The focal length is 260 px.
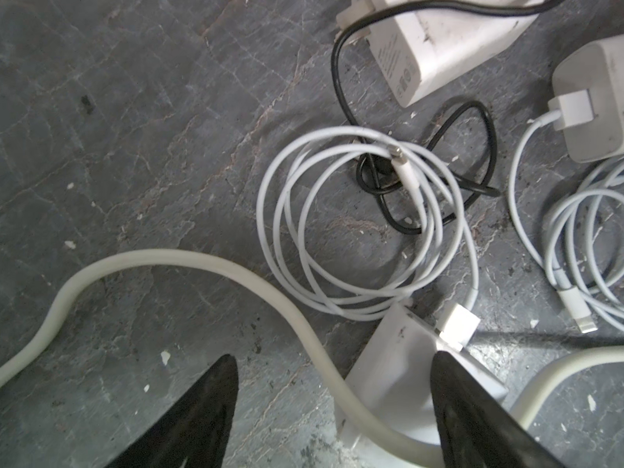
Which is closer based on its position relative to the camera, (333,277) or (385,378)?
(385,378)

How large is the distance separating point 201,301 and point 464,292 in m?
0.128

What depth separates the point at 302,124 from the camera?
0.421ft

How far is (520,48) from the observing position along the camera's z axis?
0.387 ft

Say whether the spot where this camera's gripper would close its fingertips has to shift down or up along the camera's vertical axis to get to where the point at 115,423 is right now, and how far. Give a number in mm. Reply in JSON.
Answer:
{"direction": "down", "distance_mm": 38}

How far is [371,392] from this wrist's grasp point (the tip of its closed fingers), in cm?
1.6

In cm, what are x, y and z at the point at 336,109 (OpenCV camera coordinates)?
(1.3, -5.8, 12.7)

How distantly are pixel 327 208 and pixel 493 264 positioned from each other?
8.5 centimetres

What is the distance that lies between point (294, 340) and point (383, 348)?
0.158 ft

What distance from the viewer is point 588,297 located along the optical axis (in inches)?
4.36

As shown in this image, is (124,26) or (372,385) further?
(124,26)

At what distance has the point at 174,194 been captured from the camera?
0.441 ft

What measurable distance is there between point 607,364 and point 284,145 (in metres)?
0.187

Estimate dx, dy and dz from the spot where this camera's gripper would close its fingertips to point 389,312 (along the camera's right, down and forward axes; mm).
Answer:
(26, -15, 16)

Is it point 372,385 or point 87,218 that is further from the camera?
point 87,218

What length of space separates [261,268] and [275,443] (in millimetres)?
78

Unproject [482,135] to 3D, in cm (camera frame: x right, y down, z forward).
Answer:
(8.5, -4.6, 12.1)

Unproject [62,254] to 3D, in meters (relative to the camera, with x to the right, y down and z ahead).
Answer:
(-0.121, 0.009, 0.140)

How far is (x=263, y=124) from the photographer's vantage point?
13.0 centimetres

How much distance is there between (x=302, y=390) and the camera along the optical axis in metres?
0.131

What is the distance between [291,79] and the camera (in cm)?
12.8

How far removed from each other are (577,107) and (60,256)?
9.75 inches

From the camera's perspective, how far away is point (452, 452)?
7.7 centimetres

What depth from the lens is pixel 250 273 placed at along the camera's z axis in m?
0.124

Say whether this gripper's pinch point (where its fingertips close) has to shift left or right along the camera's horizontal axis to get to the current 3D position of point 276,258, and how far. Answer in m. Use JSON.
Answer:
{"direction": "left", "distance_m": 0.025}
